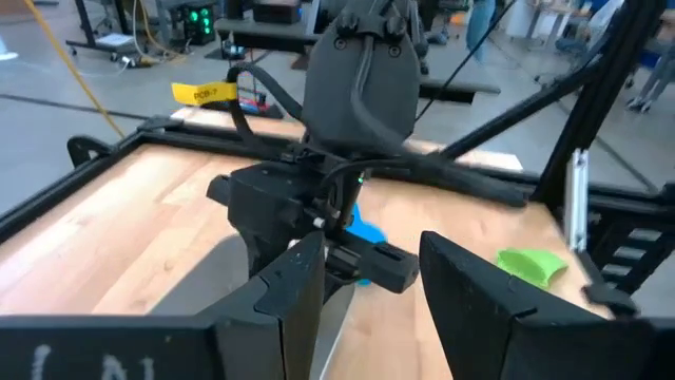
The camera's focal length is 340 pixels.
What's the camera's distance to the surface at <62, 25>, in meters? Roughly is fine.
4.2 metres
What's the camera's distance to the surface at <315, 130>, in meters? Roughly is fine.
0.2 metres
What's the camera's distance to the surface at <169, 37>, in meters? Roughly is fine.
4.5 metres
What's the camera's distance to the surface at <49, 153>, in meters? Roughly is fine.
2.2 metres
What's the camera's distance to the surface at <639, 146>, in meters? Roughly is fine.
2.9 metres
What's the camera's distance to the surface at <622, 169>, in meters? Roughly is fine.
2.5 metres
